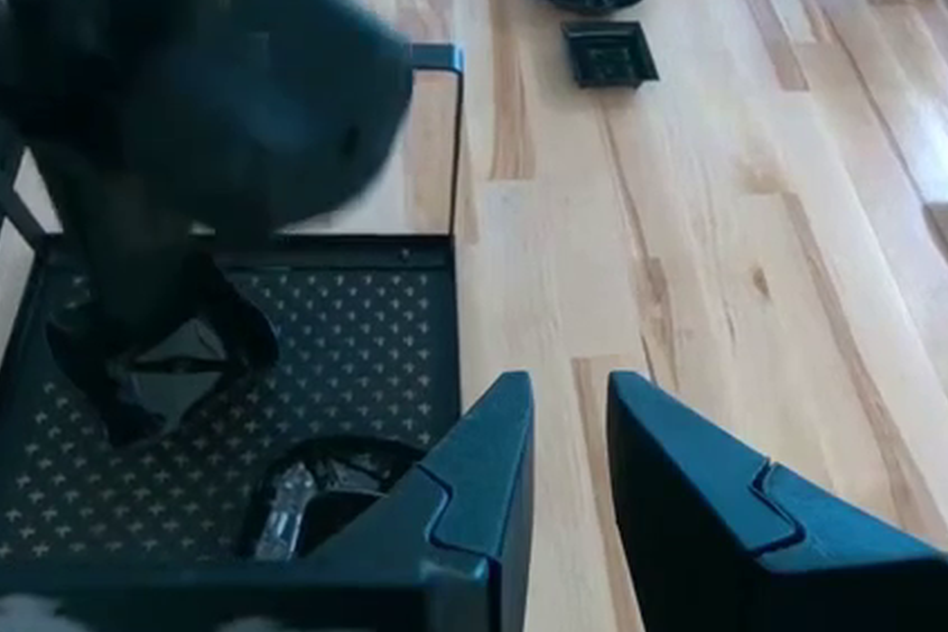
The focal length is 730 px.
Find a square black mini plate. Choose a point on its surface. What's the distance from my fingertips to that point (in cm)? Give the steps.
Where the fingertips would meet: pixel (589, 412), depth ~ 10.9 cm
Square black mini plate: pixel (612, 63), depth ~ 52.8 cm
Forward = object depth - fingertip depth = 52.8 - 10.9 = 41.9 cm
Right of the fingertips ~ 5.8 cm
Down from the fingertips ~ -18.1 cm
Total distance = sqrt(forward**2 + right**2 + down**2) = sqrt(41.9**2 + 5.8**2 + (-18.1)**2) = 46.0 cm
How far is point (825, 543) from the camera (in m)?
0.06
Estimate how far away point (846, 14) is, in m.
0.60
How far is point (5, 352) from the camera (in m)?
0.37
